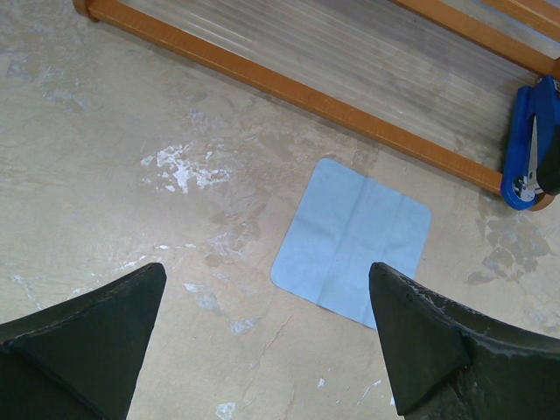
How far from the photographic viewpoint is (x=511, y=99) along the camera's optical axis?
1.320 ft

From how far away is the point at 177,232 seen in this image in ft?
0.981

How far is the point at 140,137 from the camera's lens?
30.7cm

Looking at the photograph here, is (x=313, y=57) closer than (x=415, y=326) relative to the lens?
No

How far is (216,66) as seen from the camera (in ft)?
1.045

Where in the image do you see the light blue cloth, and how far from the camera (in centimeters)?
(353, 241), 33.0 centimeters

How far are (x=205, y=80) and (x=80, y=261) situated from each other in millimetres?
198

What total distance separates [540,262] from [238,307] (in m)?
0.333

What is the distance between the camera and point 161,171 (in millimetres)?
305

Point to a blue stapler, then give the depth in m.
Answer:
[534,140], 0.351 m

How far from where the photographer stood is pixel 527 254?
370 mm

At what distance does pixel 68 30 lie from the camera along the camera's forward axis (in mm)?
311

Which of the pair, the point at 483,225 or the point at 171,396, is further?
the point at 483,225

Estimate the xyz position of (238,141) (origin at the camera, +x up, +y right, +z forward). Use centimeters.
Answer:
(6.8, -4.4, 32.5)

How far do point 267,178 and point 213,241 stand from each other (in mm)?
78

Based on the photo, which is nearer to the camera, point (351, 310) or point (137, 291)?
point (137, 291)

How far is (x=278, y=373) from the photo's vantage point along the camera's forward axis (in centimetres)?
29.5

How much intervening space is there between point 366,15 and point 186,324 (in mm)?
376

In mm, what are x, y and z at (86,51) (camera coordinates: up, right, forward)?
(149, -183, 310)
